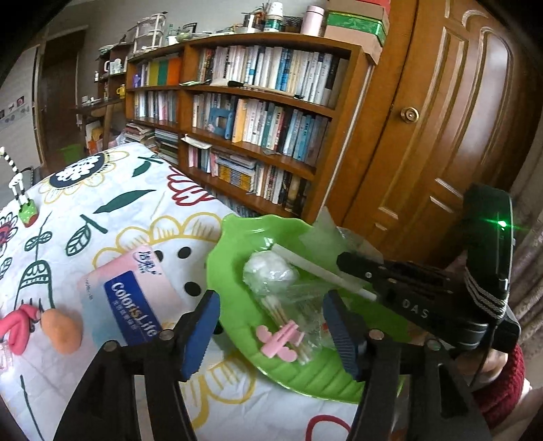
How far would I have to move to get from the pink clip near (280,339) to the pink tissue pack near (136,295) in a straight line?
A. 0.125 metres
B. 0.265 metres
A.
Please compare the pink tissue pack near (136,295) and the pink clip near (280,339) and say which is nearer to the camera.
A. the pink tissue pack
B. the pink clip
A.
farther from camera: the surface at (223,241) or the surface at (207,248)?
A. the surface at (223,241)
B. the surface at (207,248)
B.
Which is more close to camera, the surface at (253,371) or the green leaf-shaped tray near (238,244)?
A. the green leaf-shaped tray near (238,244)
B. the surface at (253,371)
B.
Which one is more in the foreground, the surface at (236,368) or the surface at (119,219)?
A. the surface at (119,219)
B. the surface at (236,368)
B.
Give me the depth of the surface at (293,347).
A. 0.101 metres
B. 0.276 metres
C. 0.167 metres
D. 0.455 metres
C.
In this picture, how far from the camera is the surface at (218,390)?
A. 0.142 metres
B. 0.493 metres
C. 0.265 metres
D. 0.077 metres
A.
